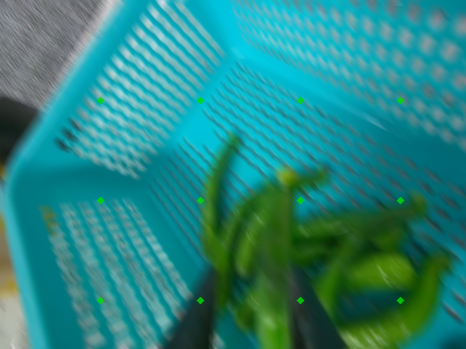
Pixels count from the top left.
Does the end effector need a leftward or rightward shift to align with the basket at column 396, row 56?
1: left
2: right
2: right
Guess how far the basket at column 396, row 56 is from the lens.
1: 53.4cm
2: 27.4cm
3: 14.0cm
3: 14.0cm
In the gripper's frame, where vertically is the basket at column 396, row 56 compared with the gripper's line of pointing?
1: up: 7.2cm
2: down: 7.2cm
1: up: 7.2cm
